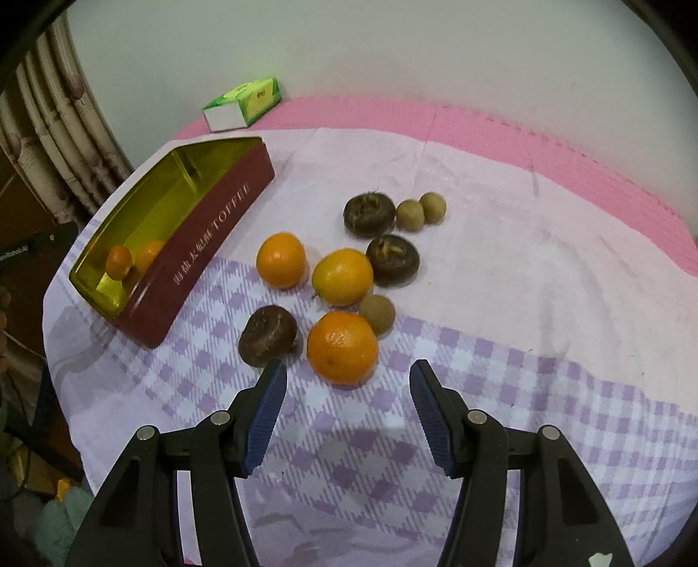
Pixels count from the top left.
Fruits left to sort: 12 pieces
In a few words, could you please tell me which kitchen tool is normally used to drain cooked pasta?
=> A colander
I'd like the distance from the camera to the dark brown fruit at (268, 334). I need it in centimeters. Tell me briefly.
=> About 14.5 cm from the camera.
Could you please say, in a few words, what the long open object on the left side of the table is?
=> An open toffee tin
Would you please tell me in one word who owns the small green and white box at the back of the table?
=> Unknown
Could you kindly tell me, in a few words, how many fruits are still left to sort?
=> 12 pieces
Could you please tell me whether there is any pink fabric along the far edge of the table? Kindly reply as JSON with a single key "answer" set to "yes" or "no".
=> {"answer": "yes"}
